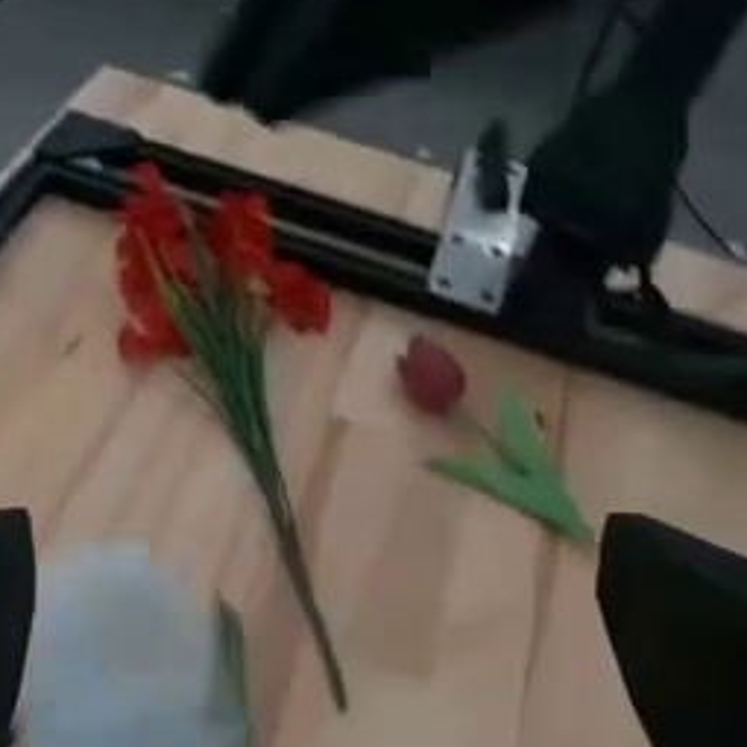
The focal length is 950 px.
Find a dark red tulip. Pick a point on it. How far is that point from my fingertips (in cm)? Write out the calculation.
Where the fingertips would meet: at (337, 564), depth ≈ 11.0 cm
Dark red tulip: at (429, 364), depth ≈ 59.5 cm
Forward = object depth − fingertip depth = 59.5 − 11.0 = 48.5 cm
Right of the fingertips ≈ 10.2 cm
Down from the fingertips ≈ -4.0 cm
Total distance = √(forward² + right² + down²) = √(48.5² + 10.2² + (-4.0)²) = 49.7 cm
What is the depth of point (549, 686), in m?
0.482
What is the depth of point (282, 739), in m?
0.443
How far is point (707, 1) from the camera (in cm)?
51.0
